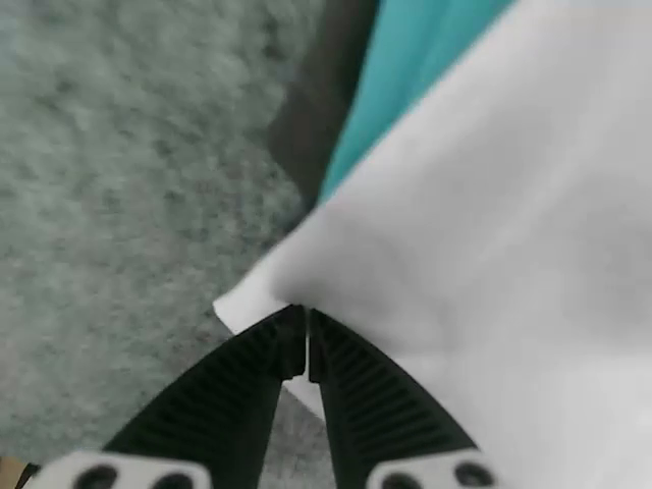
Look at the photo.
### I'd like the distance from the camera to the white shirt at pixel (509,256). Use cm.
About 13.8cm from the camera.

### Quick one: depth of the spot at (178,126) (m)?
Approximately 0.128m.

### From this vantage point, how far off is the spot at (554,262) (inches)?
5.5in from the camera.

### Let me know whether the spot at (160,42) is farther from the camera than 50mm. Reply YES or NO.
YES

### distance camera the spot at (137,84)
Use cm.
12.3cm.

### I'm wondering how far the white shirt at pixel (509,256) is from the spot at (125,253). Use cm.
12.3cm

